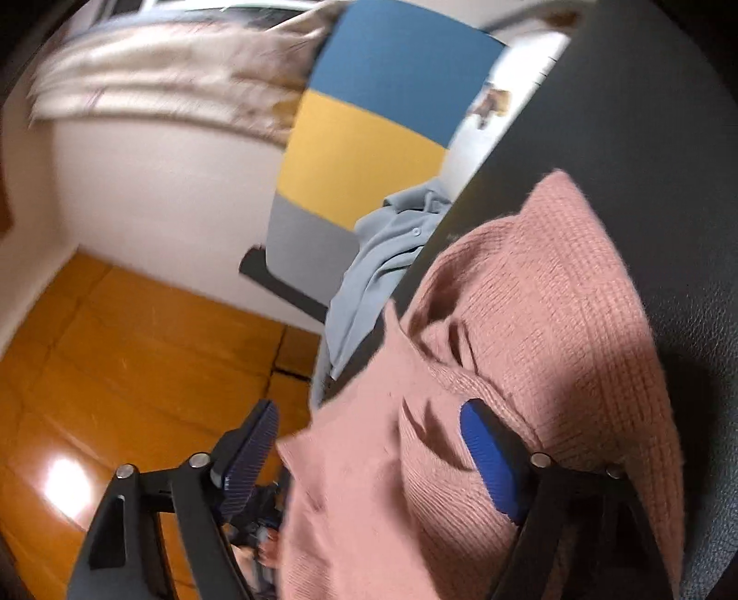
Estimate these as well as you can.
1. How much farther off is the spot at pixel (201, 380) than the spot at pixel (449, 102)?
Approximately 704 mm
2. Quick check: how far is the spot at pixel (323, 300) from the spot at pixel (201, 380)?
Approximately 756 mm
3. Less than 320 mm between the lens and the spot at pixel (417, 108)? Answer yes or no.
No
